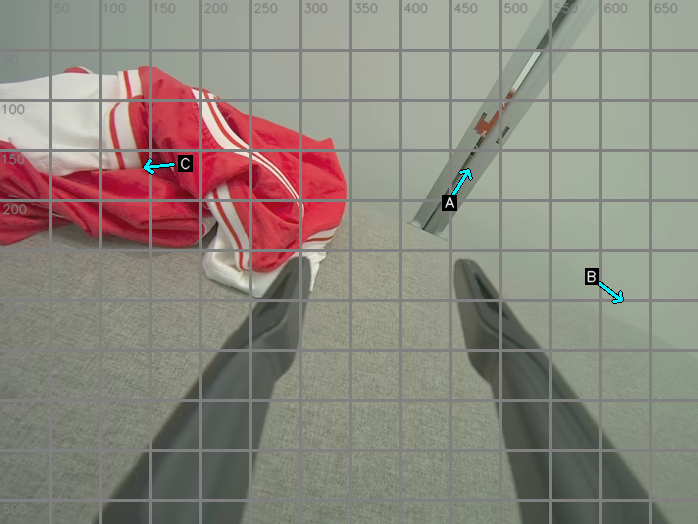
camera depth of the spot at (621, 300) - 84.1 cm
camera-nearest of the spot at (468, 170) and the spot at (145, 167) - The spot at (145, 167)
